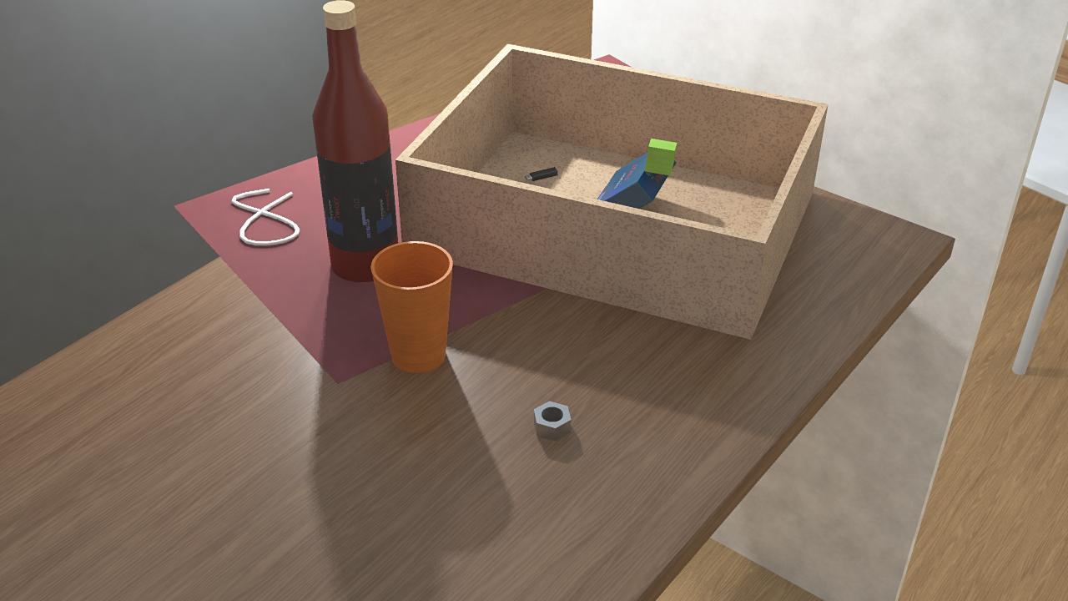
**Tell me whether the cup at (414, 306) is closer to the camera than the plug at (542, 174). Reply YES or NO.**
YES

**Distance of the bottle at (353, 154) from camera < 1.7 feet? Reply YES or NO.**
NO

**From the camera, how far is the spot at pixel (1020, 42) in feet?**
4.6

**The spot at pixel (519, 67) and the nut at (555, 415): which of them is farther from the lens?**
spot at pixel (519, 67)

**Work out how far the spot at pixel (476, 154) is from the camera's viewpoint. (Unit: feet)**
4.7

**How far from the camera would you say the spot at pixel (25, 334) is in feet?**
5.2

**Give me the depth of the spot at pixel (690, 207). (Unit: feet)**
4.6

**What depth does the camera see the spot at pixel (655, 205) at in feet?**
4.6

